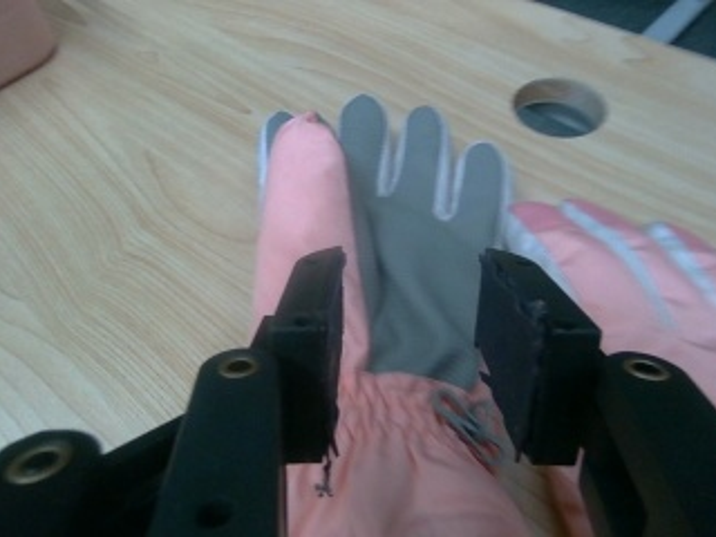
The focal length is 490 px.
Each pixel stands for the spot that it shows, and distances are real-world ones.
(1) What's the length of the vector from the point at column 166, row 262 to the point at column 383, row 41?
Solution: ~195 mm
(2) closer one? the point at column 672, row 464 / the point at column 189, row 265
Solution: the point at column 672, row 464
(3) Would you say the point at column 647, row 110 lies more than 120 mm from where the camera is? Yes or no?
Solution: yes
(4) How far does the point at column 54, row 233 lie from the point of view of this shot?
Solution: ~244 mm
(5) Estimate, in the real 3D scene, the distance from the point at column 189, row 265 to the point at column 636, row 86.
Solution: ~255 mm
